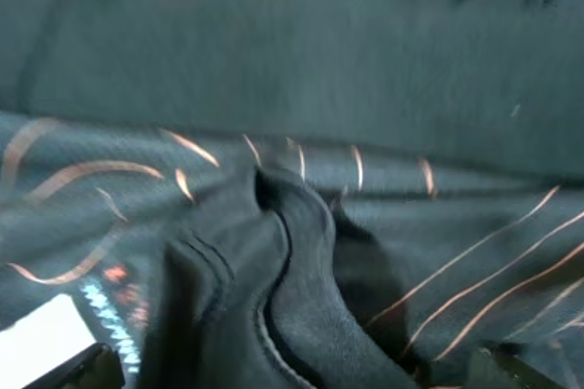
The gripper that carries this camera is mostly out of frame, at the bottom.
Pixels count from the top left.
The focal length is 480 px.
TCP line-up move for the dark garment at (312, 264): 0.4 cm to the right, then 1.6 cm up
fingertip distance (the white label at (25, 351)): 6.3 cm
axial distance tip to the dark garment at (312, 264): 1.5 cm
